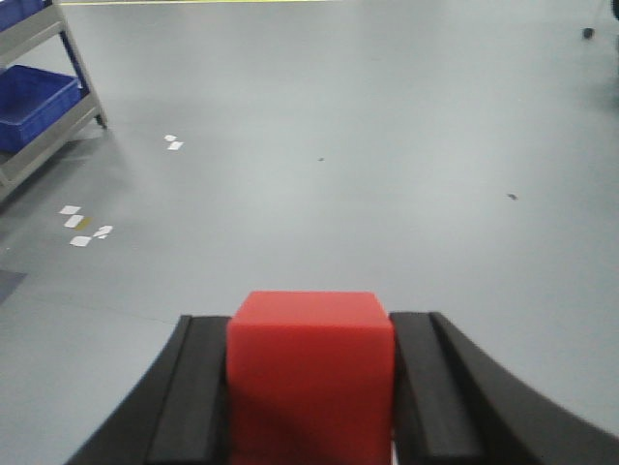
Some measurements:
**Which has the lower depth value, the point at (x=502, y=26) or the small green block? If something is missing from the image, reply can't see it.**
can't see it

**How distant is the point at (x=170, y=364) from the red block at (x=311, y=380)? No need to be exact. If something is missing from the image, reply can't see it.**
My estimate is 29 mm.

